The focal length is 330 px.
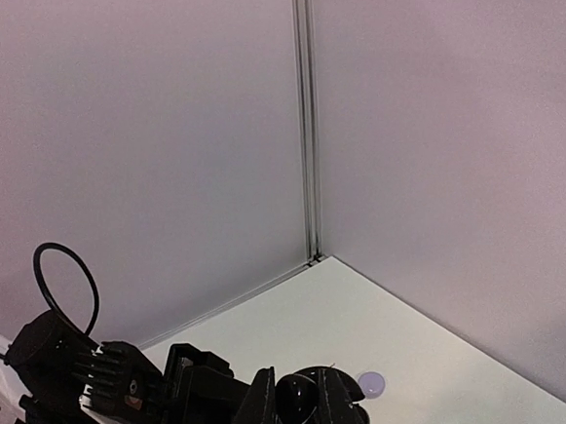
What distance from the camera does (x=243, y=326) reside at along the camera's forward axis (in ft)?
2.222

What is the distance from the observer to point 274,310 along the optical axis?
0.712 metres

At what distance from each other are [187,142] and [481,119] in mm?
512

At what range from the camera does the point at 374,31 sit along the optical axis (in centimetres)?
51.4

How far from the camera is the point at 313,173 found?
0.805m

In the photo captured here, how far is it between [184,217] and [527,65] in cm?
65.3

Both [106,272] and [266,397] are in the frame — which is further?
[106,272]

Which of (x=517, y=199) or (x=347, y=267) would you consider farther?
(x=347, y=267)

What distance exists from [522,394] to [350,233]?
52.4 cm

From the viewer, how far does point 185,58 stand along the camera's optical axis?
1.782ft

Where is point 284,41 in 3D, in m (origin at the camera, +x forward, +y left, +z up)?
(0.650, -0.002, 0.365)

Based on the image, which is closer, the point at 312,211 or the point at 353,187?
the point at 353,187

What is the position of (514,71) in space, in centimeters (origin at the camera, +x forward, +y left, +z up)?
(34.4, -31.1, 19.0)

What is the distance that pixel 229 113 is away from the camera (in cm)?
64.1

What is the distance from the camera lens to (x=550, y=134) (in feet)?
1.094

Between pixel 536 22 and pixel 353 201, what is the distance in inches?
20.51

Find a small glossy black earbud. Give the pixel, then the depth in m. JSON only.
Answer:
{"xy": [298, 408], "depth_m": 0.084}

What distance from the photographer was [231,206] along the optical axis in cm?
72.0
